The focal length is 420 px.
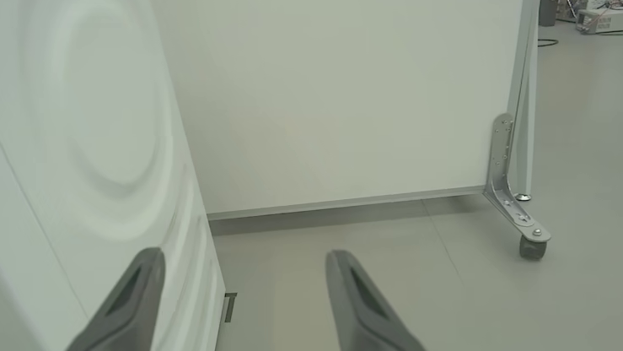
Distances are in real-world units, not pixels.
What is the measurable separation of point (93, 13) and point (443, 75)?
0.609m

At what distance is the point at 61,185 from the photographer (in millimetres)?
279

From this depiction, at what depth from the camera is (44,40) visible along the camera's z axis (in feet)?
0.922

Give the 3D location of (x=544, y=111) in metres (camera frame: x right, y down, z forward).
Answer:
(0.692, -0.188, 1.439)

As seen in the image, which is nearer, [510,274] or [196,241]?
[196,241]

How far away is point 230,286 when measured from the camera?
2.635 ft

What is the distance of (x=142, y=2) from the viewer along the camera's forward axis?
1.629ft

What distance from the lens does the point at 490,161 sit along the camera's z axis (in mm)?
892

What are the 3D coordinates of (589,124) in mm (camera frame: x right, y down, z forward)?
(753, -135, 1316)

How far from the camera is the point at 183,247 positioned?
0.536m

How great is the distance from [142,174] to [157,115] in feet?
0.348

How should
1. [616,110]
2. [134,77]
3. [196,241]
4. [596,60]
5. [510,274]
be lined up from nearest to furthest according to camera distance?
[134,77]
[196,241]
[510,274]
[616,110]
[596,60]

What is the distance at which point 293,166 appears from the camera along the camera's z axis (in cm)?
85.7

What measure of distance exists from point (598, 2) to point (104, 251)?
9.186ft

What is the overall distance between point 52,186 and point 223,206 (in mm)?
619

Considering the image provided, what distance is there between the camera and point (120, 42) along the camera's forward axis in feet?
1.359

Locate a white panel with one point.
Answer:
(346, 62)

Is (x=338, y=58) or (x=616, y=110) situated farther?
(x=616, y=110)
